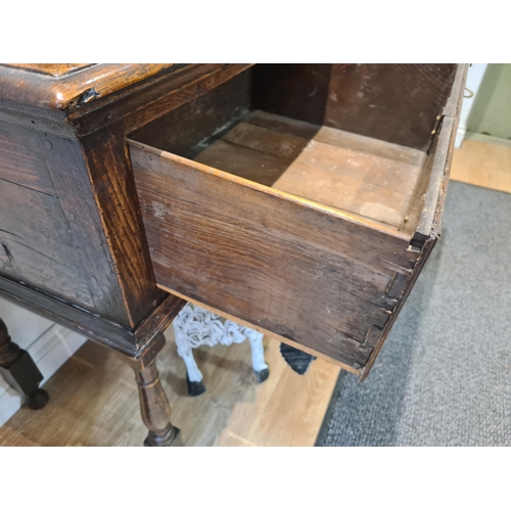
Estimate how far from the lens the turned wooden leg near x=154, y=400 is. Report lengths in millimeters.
1072 millimeters
